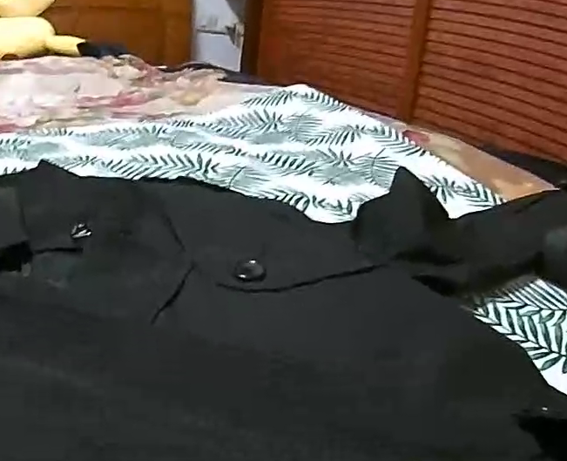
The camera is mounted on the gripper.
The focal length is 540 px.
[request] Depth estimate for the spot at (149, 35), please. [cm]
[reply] 175.5 centimeters
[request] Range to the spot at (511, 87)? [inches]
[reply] 36.4 inches
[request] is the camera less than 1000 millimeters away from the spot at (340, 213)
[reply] Yes
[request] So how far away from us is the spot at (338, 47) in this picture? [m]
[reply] 1.346 meters
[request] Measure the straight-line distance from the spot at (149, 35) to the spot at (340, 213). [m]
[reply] 1.470 meters
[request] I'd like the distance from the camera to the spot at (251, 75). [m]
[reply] 1.546 meters
